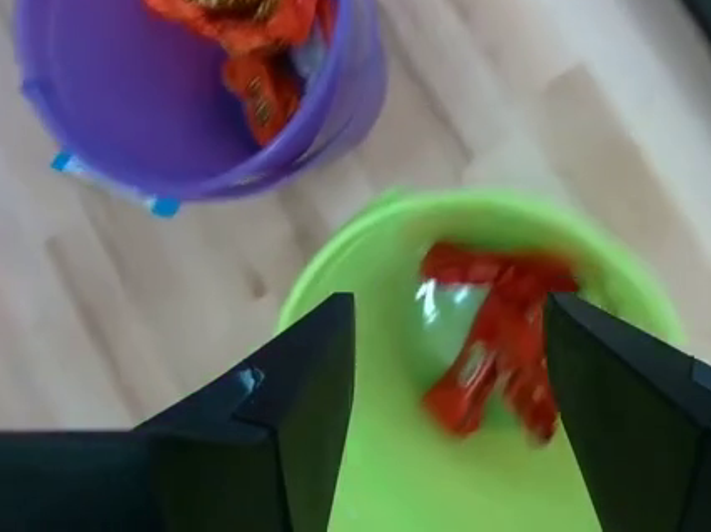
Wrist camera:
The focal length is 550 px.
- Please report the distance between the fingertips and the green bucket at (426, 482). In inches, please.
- 6.5 inches.
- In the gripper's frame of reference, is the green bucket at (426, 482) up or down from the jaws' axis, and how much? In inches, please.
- Down: 5.4 inches.
